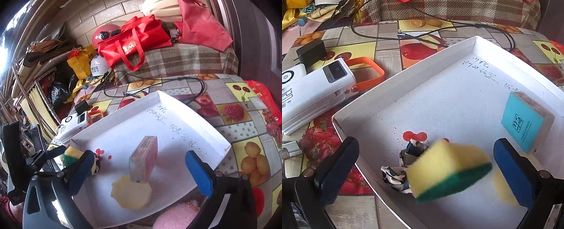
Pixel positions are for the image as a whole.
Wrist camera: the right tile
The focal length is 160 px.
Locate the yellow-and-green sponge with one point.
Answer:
(449,170)

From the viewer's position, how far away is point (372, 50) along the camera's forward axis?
32.2 cm

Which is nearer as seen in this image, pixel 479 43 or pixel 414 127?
pixel 414 127

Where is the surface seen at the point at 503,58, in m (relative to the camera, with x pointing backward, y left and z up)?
(-0.276, -0.158, 0.105)

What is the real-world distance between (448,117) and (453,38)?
0.814ft

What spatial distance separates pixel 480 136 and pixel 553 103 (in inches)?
7.12

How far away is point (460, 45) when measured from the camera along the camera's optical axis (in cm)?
27.0

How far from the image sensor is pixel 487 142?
0.658ft

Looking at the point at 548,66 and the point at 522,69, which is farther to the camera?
the point at 548,66

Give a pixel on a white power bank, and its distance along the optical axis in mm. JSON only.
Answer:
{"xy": [312, 94], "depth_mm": 189}

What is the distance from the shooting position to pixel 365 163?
17.7cm

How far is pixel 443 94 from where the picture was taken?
24.5cm

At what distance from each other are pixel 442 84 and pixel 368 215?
0.214m

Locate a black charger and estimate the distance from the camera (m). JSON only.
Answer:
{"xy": [308, 52], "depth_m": 0.265}

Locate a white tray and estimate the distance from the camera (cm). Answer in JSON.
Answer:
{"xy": [407, 84], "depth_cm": 23.0}

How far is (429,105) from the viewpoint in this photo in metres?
0.231

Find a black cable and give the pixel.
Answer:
(428, 34)

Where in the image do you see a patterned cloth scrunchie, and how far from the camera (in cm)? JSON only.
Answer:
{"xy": [402, 168], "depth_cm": 14.5}

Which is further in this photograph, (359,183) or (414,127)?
(414,127)

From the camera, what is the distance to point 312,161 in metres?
0.174

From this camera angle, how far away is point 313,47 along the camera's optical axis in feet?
0.886

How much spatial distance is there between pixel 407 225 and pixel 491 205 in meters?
0.100

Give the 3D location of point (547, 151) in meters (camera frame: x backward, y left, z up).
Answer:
(-0.191, -0.187, -0.062)
